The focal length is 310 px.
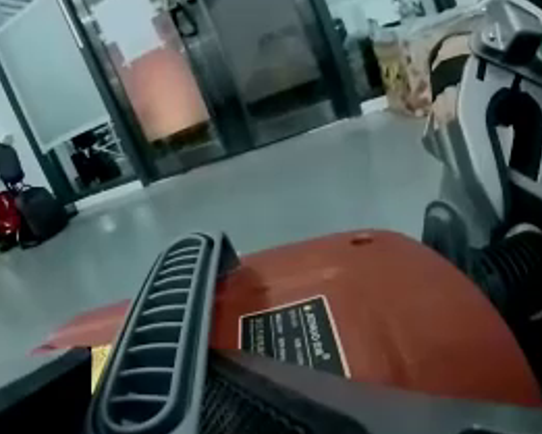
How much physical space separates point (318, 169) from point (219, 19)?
1.308 meters

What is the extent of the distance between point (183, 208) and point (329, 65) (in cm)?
144.7

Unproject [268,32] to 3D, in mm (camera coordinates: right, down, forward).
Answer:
(61, -1283, 2064)

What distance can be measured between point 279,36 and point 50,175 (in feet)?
7.757

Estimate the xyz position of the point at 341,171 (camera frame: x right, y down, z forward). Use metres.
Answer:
(0.341, -0.213, 1.572)

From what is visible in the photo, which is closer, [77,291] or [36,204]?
[77,291]

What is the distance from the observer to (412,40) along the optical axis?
5.295 ft

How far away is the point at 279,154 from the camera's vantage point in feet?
7.033

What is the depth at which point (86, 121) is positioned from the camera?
2275mm

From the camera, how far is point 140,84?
7.062ft

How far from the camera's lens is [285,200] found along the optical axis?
145.6cm

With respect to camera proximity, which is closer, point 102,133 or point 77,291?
point 77,291

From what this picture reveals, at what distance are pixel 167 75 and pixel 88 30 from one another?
0.770 meters

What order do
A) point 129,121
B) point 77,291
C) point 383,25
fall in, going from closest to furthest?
point 77,291 → point 383,25 → point 129,121

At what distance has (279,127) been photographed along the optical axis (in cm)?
238.0

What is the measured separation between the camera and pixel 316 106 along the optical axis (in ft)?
7.614

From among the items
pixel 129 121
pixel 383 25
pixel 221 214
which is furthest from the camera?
pixel 129 121

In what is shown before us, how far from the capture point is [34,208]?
1.919 meters

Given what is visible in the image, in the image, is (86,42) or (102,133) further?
(102,133)

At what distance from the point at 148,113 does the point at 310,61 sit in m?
1.285

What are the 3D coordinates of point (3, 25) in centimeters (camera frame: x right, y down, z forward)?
(-224.5, -178.8, 178.5)

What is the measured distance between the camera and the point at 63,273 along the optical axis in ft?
4.471

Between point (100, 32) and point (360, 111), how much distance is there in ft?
6.766
